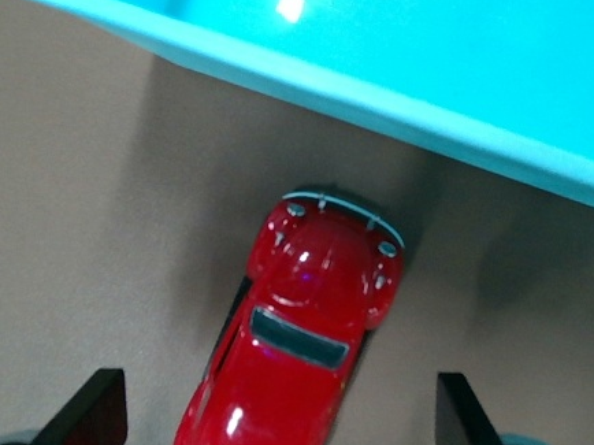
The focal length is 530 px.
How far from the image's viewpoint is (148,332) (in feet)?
0.62

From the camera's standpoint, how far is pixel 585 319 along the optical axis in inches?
7.16

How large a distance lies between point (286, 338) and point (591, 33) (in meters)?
0.14

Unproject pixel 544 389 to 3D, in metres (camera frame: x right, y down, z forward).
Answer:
(0.087, 0.058, 0.185)

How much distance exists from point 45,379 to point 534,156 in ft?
0.59

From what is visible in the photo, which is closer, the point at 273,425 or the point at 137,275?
the point at 273,425

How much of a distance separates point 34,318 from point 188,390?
0.195 ft

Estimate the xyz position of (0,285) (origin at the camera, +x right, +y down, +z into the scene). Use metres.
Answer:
(-0.104, 0.022, 0.191)

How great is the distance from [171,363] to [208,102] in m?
0.09

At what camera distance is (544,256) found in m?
0.18

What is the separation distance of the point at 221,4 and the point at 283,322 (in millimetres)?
108

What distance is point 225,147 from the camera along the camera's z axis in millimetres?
183

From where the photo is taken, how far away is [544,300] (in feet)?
0.60

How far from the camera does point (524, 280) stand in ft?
0.60

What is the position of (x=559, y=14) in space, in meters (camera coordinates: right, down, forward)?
(0.090, -0.072, 0.173)

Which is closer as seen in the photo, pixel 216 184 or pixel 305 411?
pixel 305 411

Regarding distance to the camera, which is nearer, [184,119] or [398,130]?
[398,130]

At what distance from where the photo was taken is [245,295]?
0.591 feet

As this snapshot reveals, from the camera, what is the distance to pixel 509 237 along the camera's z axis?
0.18m

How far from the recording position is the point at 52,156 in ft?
0.61

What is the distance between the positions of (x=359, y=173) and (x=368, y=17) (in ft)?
0.17
